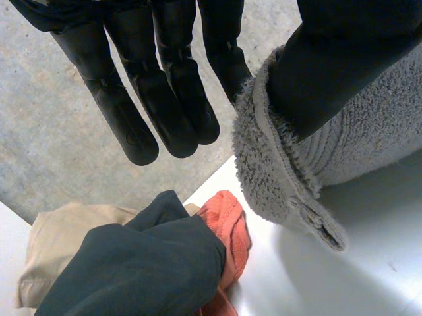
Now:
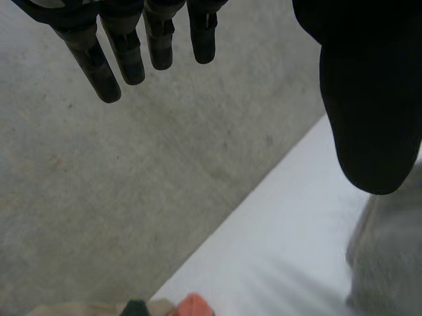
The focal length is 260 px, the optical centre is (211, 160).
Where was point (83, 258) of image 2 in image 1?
[107, 172]
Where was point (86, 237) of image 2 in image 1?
[109, 152]
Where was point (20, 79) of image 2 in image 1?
out of view
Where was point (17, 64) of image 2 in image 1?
out of view
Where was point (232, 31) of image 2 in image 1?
out of view
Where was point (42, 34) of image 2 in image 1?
out of view
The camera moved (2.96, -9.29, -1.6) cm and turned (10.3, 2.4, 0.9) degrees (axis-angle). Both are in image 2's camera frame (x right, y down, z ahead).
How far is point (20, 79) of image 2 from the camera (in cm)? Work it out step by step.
Match in image 1: out of view, so can't triangulate
Estimated depth ≈ 60.8 cm
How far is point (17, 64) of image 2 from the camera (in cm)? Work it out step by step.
Match in image 1: out of view, so can't triangulate
Estimated depth ≈ 60.8 cm
